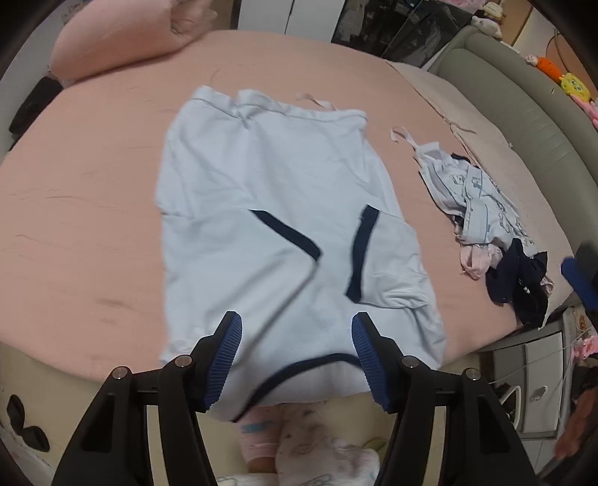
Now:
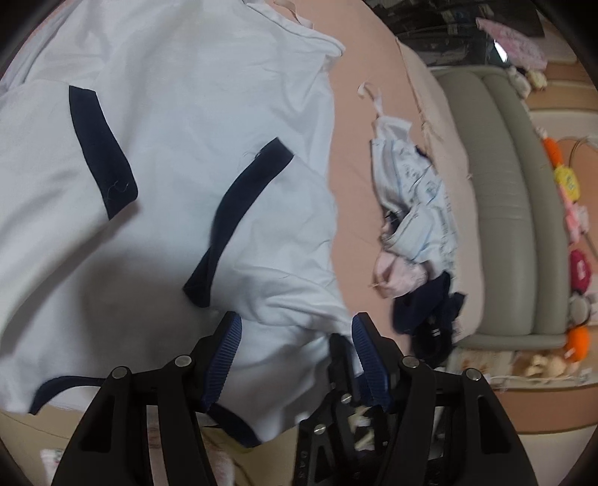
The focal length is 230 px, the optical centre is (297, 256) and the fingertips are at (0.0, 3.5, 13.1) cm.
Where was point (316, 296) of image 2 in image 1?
[412, 288]
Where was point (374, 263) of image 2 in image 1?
[459, 257]
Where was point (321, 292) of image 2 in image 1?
[414, 286]
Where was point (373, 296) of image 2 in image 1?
[467, 280]
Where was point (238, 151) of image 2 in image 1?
[351, 220]
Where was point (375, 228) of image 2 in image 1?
[451, 233]
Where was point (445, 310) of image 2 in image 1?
[526, 269]
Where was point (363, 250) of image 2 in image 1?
[447, 251]
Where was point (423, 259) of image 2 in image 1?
[490, 238]
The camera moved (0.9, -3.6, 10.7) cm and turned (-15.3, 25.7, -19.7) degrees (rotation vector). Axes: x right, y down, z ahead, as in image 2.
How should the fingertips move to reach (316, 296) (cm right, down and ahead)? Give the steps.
Same point in image 1: (412, 288)
Lens distortion: too large to triangulate
Depth by eye: about 13.9 cm
Right of the camera = (x - centre x) * depth / focal length = (316 - 297) * 13.9 / 230 = 1.1 cm
Down from the camera = (y - centre y) * depth / focal length = (296 - 256) * 13.9 / 230 = 2.4 cm
From the fingertips = (right, down, depth) - fingertips = (1.1, 2.4, 13.9) - (0.0, 3.5, 13.1) = (1.1, -1.1, 0.8) cm
Between the fingers? maybe
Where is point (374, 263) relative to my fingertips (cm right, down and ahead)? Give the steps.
Same point in image 1: (459, 257)
Lens distortion: too large to triangulate
Depth by eye: about 26.9 cm
Right of the camera: about 9.4 cm
Down from the camera: about 0.8 cm
From the fingertips = (right, down, depth) - fingertips = (9.4, 0.8, 26.9) - (0.0, 3.5, 13.1) = (9.4, -2.7, 13.8) cm
Between the fingers? no
